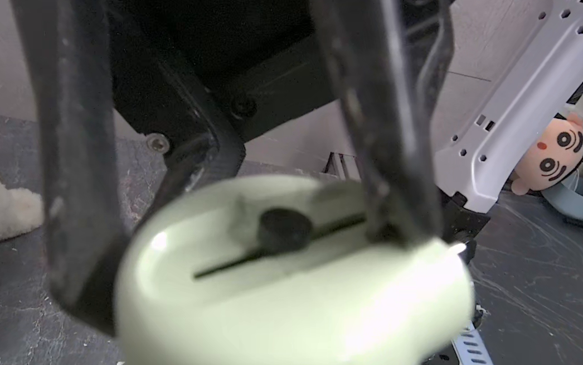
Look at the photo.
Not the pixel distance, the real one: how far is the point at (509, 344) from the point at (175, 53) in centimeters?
Estimated: 49.9 cm.

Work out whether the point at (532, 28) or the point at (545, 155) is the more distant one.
I'd go with the point at (545, 155).

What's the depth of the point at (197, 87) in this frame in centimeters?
I'd estimate 10.7 cm.

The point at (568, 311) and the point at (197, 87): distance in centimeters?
Best guess: 60.7 cm.

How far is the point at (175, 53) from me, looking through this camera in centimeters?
The camera is 10.2 cm from the point at (175, 53).

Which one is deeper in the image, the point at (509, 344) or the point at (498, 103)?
I think the point at (509, 344).

